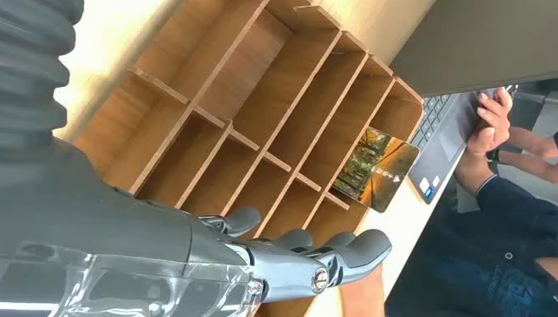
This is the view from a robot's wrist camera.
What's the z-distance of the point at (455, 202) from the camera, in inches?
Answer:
Depth: 33 in.
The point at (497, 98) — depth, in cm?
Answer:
Estimated at 58 cm.
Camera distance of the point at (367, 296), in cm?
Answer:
I'd estimate 48 cm.
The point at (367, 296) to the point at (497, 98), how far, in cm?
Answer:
They're about 40 cm apart.
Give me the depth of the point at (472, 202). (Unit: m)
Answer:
About 0.83 m.
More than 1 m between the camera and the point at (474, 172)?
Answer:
Nope
